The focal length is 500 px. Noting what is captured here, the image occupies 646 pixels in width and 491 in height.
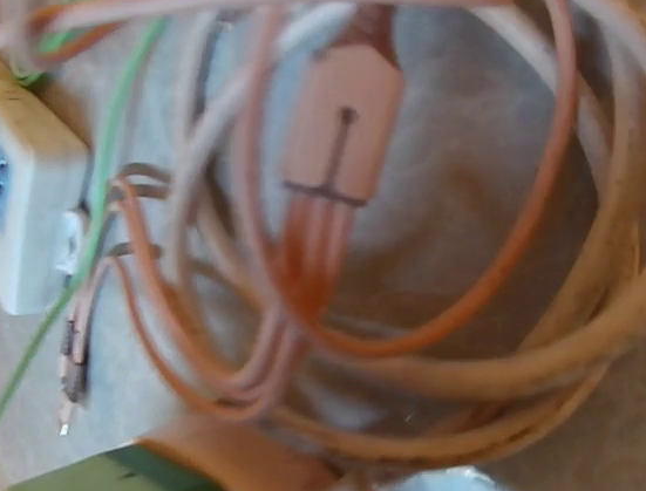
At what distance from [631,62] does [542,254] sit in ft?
0.139

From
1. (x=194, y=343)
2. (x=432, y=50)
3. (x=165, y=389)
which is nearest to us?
(x=432, y=50)

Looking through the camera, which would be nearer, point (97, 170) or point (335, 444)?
point (335, 444)

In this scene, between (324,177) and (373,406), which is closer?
(324,177)

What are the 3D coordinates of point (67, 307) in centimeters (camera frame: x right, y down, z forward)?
(-11.6, 2.7, 20.2)

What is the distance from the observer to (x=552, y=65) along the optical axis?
0.264 feet

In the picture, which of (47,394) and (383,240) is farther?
(47,394)

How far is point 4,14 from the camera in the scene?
0.253 m

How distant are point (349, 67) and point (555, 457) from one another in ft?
0.281

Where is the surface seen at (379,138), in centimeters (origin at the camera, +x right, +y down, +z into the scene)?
(0.8, -1.6, 7.3)

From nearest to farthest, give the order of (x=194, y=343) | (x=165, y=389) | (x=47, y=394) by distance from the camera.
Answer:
(x=194, y=343), (x=165, y=389), (x=47, y=394)

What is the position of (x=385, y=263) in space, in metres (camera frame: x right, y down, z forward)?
(0.014, 0.004, 0.110)

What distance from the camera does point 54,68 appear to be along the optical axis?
0.199 meters

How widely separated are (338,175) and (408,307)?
0.044 m

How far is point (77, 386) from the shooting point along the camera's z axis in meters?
0.204

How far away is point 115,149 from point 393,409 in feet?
0.436

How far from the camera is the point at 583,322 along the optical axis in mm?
78

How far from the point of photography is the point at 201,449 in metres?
0.115

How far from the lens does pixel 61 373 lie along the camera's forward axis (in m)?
0.214

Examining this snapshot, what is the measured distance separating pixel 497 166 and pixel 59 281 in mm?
184

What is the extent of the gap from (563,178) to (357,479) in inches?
3.03

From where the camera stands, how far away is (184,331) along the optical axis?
4.91 inches

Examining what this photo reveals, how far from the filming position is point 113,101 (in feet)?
0.548
